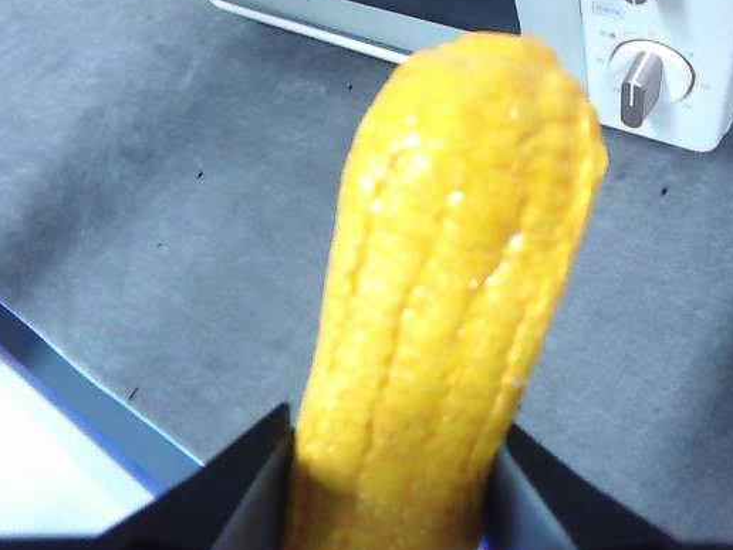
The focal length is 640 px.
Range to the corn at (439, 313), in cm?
11
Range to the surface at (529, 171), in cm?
10
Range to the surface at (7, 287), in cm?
49
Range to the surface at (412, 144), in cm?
10
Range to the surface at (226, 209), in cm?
45
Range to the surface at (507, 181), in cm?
10
